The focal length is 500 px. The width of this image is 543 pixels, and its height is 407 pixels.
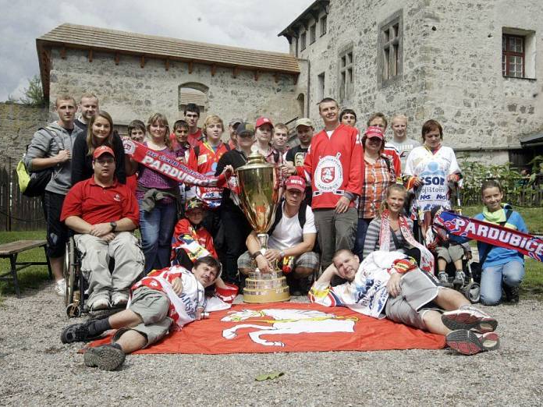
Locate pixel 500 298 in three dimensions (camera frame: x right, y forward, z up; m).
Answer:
(2.32, 5.01, -0.96)

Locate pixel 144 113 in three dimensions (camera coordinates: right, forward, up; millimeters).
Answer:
(-5162, 20423, 3672)

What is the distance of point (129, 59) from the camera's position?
20.2 meters

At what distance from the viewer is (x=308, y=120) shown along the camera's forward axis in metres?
6.20

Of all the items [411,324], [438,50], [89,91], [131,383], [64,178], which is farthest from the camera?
[89,91]

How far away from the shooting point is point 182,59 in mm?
20768

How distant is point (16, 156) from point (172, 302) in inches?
834

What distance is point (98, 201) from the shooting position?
4.60 m

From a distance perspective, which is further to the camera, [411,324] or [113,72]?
[113,72]

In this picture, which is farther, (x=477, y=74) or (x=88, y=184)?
(x=477, y=74)

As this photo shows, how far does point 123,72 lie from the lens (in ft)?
66.0

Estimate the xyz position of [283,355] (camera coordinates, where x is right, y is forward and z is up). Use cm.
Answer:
(8, 338, -104)

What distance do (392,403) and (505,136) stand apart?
13716mm

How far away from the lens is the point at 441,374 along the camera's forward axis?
9.58ft

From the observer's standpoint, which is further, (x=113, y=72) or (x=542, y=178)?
(x=113, y=72)

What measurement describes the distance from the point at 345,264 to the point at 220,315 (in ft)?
4.02

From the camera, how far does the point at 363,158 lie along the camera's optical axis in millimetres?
5437

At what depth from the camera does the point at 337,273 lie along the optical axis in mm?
4804

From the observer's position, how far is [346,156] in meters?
5.29

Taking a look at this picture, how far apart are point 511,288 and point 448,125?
31.6 ft

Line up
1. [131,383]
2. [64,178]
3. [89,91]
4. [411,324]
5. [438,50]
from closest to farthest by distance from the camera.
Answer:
[131,383]
[411,324]
[64,178]
[438,50]
[89,91]

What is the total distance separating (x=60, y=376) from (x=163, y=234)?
2446 mm

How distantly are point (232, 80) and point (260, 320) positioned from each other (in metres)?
18.6
